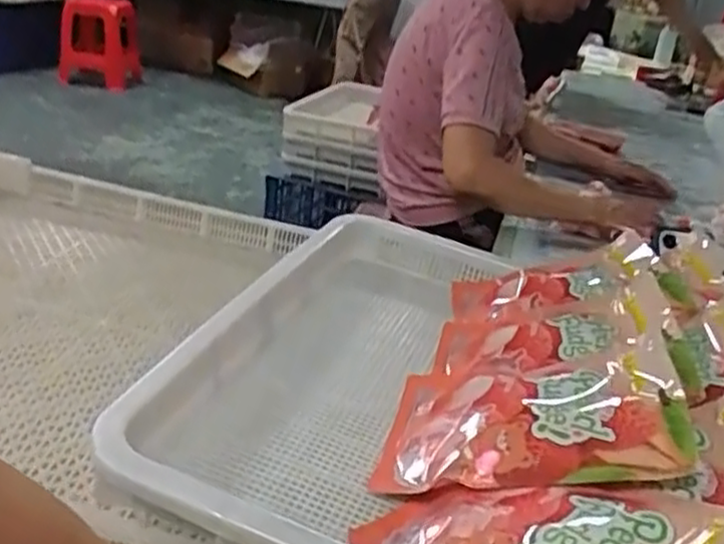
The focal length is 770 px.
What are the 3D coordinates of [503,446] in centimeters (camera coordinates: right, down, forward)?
(9.8, 12.0, 52.8)

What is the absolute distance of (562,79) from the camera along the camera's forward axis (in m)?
1.978

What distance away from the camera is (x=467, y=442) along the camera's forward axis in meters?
0.544

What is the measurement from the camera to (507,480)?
509 mm

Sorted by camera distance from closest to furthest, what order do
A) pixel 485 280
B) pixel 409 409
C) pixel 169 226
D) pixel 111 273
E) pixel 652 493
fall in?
pixel 652 493 < pixel 409 409 < pixel 485 280 < pixel 111 273 < pixel 169 226

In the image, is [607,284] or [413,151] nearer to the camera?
[607,284]

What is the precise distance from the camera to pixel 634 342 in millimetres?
627

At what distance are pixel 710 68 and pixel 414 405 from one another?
2.054 metres

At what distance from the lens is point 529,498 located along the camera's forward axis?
0.484 m

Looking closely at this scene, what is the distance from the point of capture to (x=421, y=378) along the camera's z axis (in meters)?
0.657

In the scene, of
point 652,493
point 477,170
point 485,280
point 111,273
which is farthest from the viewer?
point 477,170

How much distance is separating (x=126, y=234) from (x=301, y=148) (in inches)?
42.78

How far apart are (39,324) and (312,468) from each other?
358mm

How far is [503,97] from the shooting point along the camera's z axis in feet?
4.511

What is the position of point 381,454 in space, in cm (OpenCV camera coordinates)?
(1.5, 13.7, 57.7)

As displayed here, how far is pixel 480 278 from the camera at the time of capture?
0.836 meters

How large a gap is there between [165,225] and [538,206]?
597 mm

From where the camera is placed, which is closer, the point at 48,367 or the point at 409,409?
the point at 409,409

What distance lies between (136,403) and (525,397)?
276 mm

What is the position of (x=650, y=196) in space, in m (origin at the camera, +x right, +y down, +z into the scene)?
(0.539, -0.142, 1.434)

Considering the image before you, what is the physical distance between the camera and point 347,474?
22.02 inches

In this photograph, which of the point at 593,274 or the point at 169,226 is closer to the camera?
the point at 593,274

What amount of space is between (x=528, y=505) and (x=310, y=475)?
0.164m
